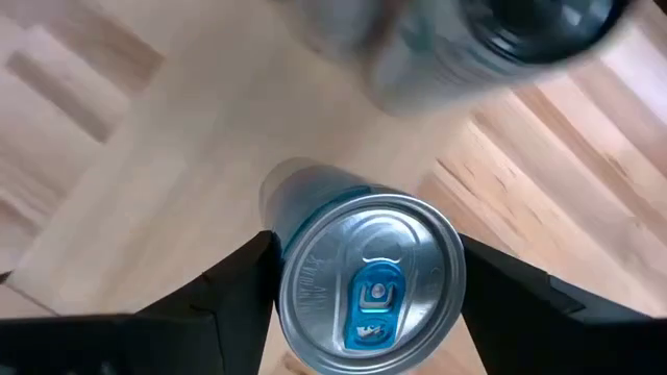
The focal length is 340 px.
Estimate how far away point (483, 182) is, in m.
0.30
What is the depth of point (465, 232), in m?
0.31
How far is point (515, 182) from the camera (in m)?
0.31
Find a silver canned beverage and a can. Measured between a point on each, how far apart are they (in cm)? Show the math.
Silver canned beverage: pixel (369, 302), depth ≈ 9.1 cm
Can: pixel (466, 46), depth ≈ 10.0 cm
Gap across the image ≈ 7.9 cm
Depth gap = 10.0 − 9.1 = 0.9 cm
Distance = √(gap across the image² + depth gap²) = √(7.9² + 0.9²) = 8.0 cm
